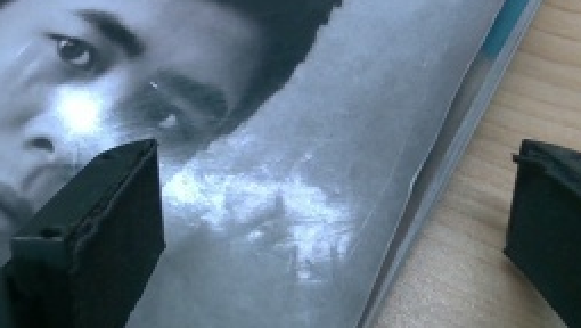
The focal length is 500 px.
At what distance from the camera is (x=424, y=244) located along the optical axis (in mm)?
108

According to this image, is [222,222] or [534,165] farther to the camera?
[222,222]

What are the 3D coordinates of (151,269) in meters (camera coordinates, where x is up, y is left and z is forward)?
(-0.018, 0.024, 0.088)

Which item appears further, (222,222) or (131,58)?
(131,58)

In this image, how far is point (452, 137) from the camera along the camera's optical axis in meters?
0.117

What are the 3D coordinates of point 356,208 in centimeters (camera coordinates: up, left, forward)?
(-1.0, -1.5, 11.1)

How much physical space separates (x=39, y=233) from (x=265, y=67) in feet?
0.255

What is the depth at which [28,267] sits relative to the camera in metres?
0.063

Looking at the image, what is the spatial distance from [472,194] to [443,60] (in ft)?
0.117

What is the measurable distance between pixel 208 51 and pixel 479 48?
0.071 m

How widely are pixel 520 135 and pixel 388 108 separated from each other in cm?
3.2

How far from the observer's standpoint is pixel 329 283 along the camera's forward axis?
0.105 meters

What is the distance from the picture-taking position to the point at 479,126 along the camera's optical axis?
0.119 metres

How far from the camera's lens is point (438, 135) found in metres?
0.117

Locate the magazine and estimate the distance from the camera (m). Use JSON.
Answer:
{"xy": [267, 206], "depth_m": 0.112}

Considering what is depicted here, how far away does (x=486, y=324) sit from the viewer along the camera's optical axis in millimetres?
100

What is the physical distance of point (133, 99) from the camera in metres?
0.128
